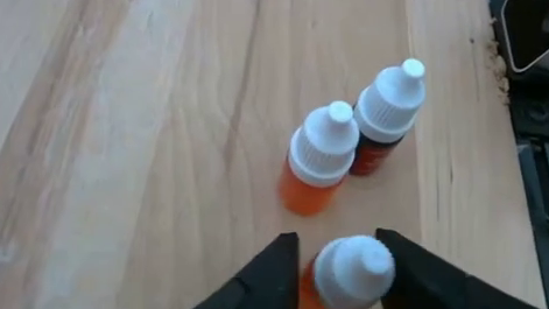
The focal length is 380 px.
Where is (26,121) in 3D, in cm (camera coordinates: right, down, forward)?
(-7.9, -1.0, 12.5)

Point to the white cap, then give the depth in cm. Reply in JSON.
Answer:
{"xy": [357, 266], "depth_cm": 7.8}

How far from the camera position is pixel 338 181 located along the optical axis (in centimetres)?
10.2

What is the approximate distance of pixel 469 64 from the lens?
0.157m

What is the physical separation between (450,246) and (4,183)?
138 mm

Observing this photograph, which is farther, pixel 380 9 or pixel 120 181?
pixel 380 9

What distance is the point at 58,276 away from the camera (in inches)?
4.09

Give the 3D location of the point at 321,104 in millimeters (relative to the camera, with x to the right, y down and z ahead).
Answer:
(17, -18, 140)

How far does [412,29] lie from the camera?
163 mm

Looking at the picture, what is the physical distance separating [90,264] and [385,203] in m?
0.091

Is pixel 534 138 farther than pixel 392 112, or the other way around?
pixel 534 138

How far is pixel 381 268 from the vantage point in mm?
76

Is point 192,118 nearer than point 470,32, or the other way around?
point 192,118

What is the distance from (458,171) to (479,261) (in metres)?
0.032

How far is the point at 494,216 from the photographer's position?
0.124m

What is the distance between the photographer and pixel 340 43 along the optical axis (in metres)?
0.155

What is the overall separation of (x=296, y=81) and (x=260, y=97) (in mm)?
16

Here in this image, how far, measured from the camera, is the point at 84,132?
126mm
